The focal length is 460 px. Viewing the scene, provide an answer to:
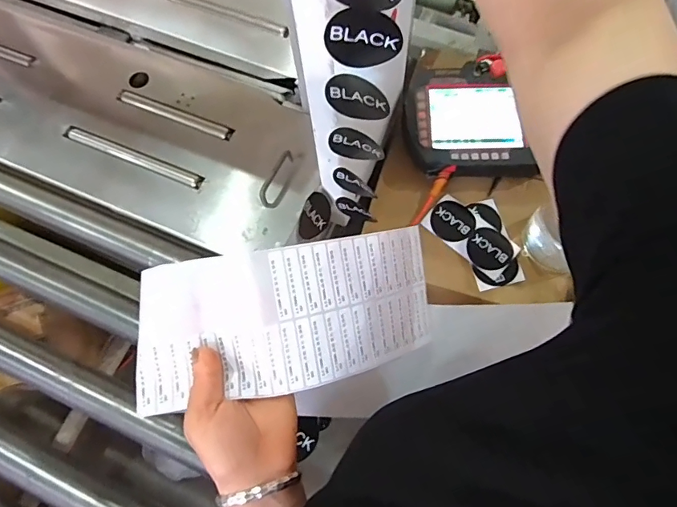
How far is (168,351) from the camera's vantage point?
33.4cm

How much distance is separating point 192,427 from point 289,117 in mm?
586

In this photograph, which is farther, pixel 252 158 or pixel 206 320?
pixel 252 158

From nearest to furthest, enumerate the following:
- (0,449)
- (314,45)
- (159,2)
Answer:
(314,45)
(0,449)
(159,2)

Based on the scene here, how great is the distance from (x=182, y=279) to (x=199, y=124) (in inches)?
20.65

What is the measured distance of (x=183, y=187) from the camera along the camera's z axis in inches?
29.76

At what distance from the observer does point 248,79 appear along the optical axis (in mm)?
836

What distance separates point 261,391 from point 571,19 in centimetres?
29.8

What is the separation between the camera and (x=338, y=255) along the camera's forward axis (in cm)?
35.6

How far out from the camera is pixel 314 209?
0.750 m

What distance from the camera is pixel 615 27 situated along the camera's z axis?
0.771 feet

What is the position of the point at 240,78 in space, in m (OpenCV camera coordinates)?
(-0.175, -0.310, 0.836)

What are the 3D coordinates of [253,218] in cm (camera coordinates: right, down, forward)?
(-13.3, -5.4, 72.0)

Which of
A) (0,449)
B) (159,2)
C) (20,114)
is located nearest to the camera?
(0,449)

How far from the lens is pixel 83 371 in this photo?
2.174ft

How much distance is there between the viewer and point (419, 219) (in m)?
0.843

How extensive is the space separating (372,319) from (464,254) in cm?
50.0

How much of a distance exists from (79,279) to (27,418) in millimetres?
815

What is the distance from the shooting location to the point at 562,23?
0.245m

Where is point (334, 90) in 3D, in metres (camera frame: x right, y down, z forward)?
(-0.004, -0.185, 0.534)

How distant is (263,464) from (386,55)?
401mm

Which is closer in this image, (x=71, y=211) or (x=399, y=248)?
(x=399, y=248)

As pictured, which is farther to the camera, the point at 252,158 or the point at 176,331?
the point at 252,158
